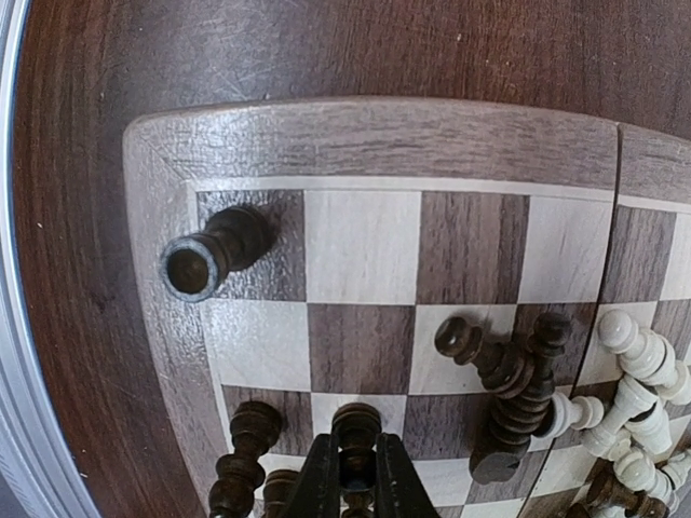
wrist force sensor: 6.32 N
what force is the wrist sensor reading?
the wrist sensor is reading 6.32 N.
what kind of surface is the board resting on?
it's resting on a dark brown wood-look surface.
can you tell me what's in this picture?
a close-up from above shows a wooden chessboard with dark and cream chess pieces, some standing and some in a jumbled pile, with a dark gripper at the bottom edge.
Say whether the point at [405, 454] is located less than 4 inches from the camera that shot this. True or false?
True
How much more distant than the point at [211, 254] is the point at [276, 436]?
1.7 inches
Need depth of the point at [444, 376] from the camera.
4.1 inches
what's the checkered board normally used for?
playing chess
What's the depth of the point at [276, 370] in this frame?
4.2 inches
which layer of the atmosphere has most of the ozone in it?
the stratosphere
